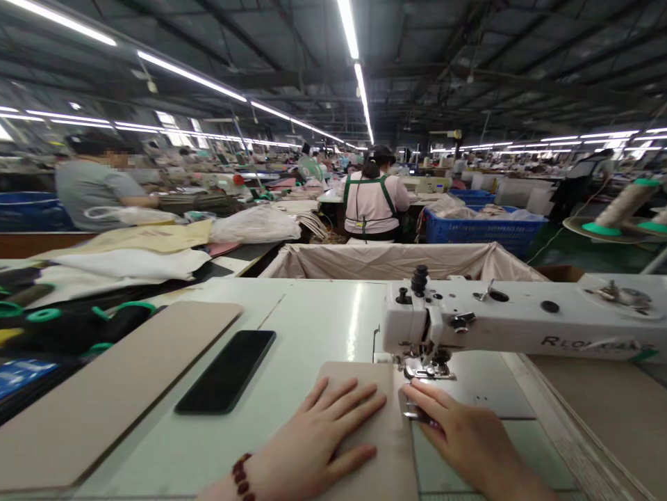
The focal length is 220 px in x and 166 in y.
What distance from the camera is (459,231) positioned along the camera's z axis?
1.226 metres

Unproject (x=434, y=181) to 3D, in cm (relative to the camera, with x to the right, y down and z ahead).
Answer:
(78.2, -71.7, 158.6)

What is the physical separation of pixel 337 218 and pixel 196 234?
137.8 centimetres

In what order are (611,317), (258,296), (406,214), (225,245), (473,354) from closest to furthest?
(611,317) < (473,354) < (258,296) < (225,245) < (406,214)

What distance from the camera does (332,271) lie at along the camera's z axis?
3.385 ft

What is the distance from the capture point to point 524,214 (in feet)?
3.880

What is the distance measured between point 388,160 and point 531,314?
4.517 feet

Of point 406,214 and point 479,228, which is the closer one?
point 479,228

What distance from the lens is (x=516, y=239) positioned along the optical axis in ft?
3.894

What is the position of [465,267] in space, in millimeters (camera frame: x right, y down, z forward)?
(617, 109, 927)

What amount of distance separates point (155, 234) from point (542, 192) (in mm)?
4900

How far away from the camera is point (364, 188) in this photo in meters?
1.310

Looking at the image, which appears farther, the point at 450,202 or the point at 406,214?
the point at 406,214

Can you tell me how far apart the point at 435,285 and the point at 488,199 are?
2406mm

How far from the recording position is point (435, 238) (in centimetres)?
132.2

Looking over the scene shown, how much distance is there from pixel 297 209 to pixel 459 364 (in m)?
1.387

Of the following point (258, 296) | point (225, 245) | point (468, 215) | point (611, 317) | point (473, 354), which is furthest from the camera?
point (468, 215)

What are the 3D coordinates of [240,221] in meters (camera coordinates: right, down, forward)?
(-0.372, -0.163, 1.037)

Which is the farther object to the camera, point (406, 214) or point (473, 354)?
point (406, 214)

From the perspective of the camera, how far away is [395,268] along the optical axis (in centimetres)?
98.5

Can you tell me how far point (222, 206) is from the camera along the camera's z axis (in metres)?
1.259

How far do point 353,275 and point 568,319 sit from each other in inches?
33.60

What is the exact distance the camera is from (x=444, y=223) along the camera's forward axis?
4.036 feet
